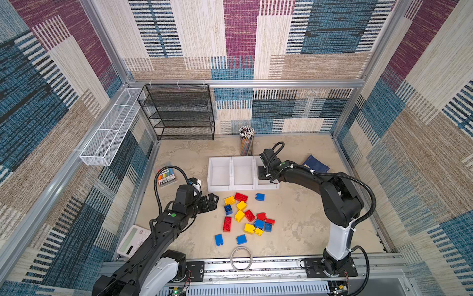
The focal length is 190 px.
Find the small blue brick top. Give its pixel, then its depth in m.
(259, 197), 0.945 m
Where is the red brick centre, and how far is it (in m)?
(248, 214), 0.884 m
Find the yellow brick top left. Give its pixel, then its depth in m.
(230, 201), 0.932 m
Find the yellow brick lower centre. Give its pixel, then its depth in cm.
(240, 215), 87.1 cm
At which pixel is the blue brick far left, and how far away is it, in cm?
(219, 239), 81.8 cm
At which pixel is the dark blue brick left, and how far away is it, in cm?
(228, 209), 87.5 cm
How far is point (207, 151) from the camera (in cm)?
116.1
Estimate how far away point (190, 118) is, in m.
1.16
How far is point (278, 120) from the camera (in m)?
1.19
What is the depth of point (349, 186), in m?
0.53
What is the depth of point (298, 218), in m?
0.89
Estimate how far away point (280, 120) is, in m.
1.19
